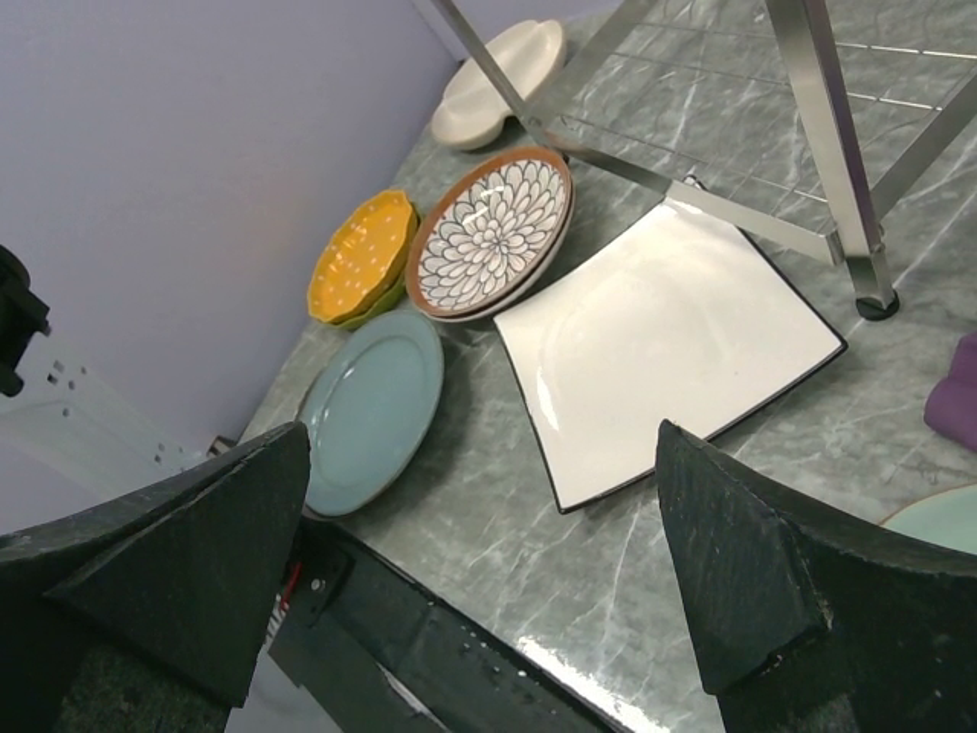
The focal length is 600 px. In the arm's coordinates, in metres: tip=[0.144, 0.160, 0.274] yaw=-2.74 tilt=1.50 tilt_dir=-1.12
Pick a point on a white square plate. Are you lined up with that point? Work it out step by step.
White square plate: pixel (672, 344)
Where the gripper would land if lowered straight down: (787, 622)
Error right in the picture: about -0.030 m
Error up in the picture: about 0.196 m
Picture right, in the arm's axes = (cos(yaw), sin(yaw)) = (cos(-2.74), sin(-2.74)) = (-0.920, -0.391)
Picture up, in the arm's axes = (-sin(yaw), cos(yaw)) = (0.391, -0.920)
Move = error right * picture right + error up * picture up = -0.030 * (-0.920, -0.391) + 0.196 * (0.391, -0.920) = (0.104, -0.169) m
Goal = tip + move = (0.144, 0.160) + (0.104, -0.169) = (0.248, -0.009) m
Distance to move = sqrt(0.104^2 + (-0.169)^2) = 0.198 m
Lined up (within 0.02 m)? 0.198 >= 0.02, so no
